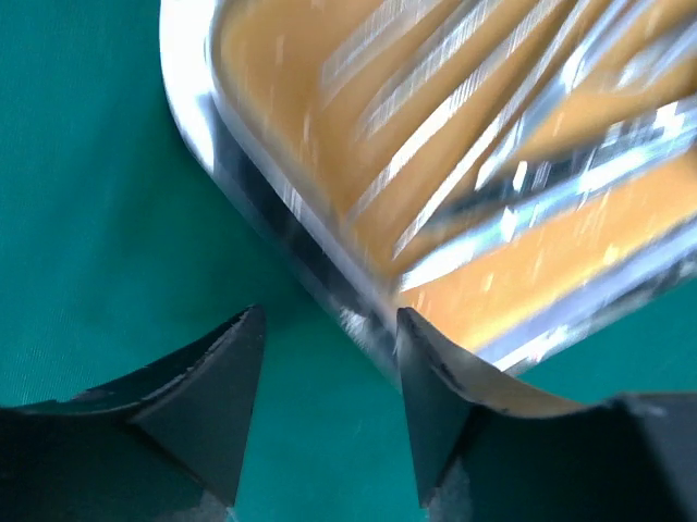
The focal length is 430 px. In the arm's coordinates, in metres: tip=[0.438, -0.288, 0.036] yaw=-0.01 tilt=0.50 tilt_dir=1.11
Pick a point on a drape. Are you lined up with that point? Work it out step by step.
Drape: pixel (87, 218)
Where the gripper would land: (325, 301)
Error right in the image ≈ -0.071 m
Error up in the image ≈ 0.038 m
Image right, in the arm's axes = (cos(yaw), sin(yaw)) = (cos(-0.01), sin(-0.01)) = (1.000, -0.010)
Image up, in the arm's axes = (-sin(yaw), cos(yaw)) = (0.010, 1.000)
Move = error right * image right + error up * image up = -0.071 * (1.000, -0.010) + 0.038 * (0.010, 1.000) = (-0.071, 0.039) m
Target = tip + move = (0.438, -0.288) + (-0.071, 0.039) = (0.367, -0.249) m
Length of the move = sqrt((-0.071)^2 + 0.039^2) = 0.081 m
Lined up (within 0.02 m)? 0.081 >= 0.02, so no
